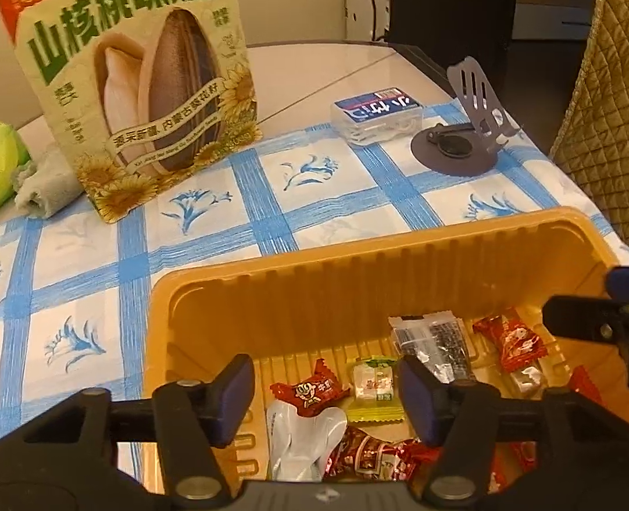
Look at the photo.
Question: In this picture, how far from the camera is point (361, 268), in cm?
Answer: approx. 24.3 cm

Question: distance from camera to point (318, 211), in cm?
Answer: approx. 36.3 cm

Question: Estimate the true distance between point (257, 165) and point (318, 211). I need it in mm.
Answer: approx. 94 mm

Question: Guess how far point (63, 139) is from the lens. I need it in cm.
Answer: approx. 29.7 cm

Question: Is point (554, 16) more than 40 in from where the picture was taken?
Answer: yes

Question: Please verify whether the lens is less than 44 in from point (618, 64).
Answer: yes

